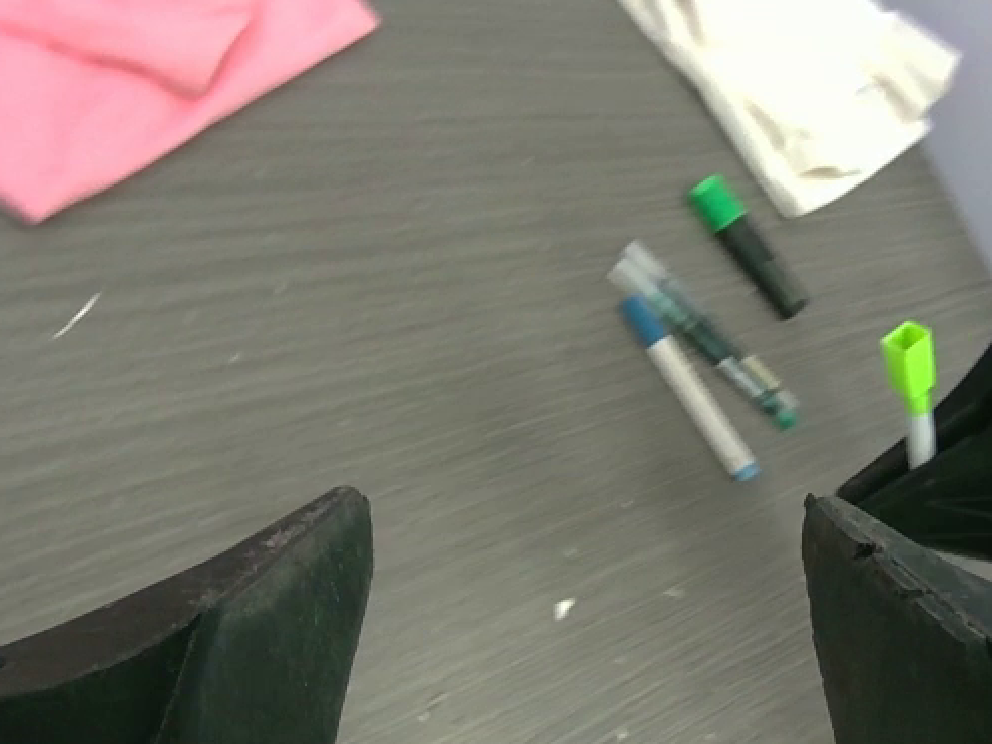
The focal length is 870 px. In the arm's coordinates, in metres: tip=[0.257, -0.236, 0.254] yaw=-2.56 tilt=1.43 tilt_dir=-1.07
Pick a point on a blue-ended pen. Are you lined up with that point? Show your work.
Blue-ended pen: at (660, 345)
Spot straight below the gripper: (281, 732)
Error right in the image ≈ 0.166 m
Error up in the image ≈ 0.220 m
Image right, in the arm's axes = (cos(yaw), sin(yaw)) = (cos(-2.56), sin(-2.56)) = (-0.836, -0.549)
Image up, in the arm's axes = (-sin(yaw), cos(yaw)) = (0.549, -0.836)
Move = error right * image right + error up * image up = 0.166 * (-0.836, -0.549) + 0.220 * (0.549, -0.836) = (-0.018, -0.275) m
Goal = tip + move = (0.257, -0.236) + (-0.018, -0.275) = (0.239, -0.511) m
Length of the move = sqrt((-0.018)^2 + (-0.275)^2) = 0.276 m
Lined up (within 0.02 m)? 0.276 >= 0.02, so no
